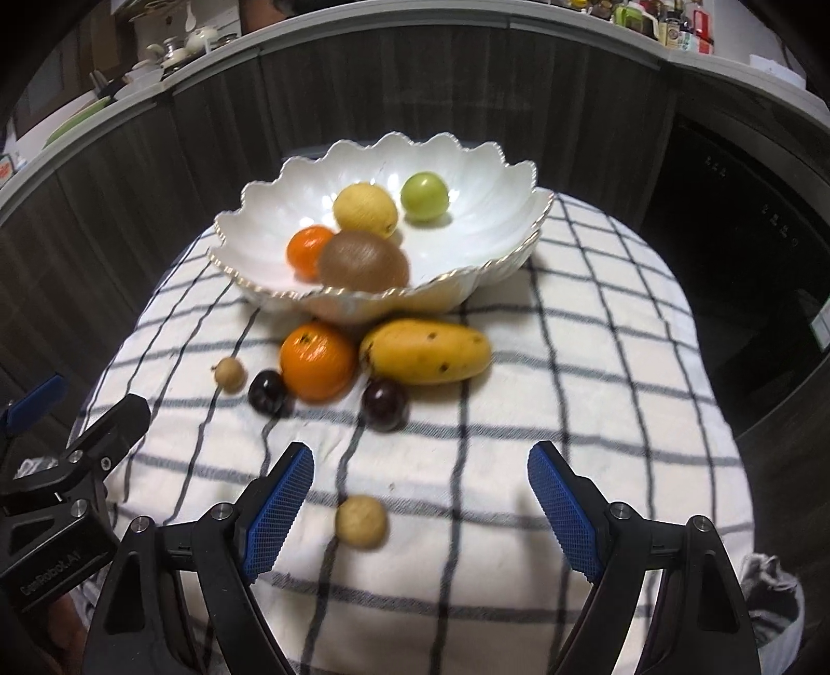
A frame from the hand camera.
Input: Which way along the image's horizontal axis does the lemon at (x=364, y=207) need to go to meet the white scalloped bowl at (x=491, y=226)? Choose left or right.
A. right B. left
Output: A
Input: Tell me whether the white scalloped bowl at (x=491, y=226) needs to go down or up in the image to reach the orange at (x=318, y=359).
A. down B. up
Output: A
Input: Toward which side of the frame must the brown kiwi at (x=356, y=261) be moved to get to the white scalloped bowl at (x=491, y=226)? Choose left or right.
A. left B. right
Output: B
